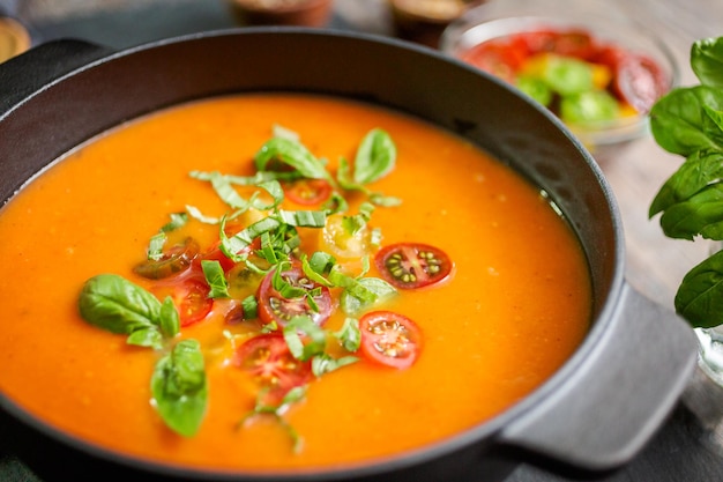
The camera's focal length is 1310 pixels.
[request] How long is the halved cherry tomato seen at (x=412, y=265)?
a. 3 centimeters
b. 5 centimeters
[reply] a
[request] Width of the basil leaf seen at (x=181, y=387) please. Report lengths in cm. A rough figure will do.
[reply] 2 centimeters
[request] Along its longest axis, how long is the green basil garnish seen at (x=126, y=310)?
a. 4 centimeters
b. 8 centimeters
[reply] a
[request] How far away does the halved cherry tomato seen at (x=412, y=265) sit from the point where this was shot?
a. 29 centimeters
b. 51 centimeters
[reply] b
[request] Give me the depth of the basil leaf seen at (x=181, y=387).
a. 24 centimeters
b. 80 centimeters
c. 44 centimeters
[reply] c
